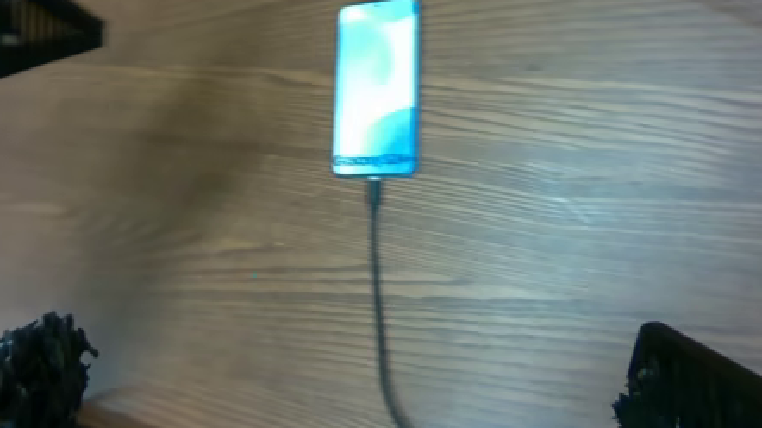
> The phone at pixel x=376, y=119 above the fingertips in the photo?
yes
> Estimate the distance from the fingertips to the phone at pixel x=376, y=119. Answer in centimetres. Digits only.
39
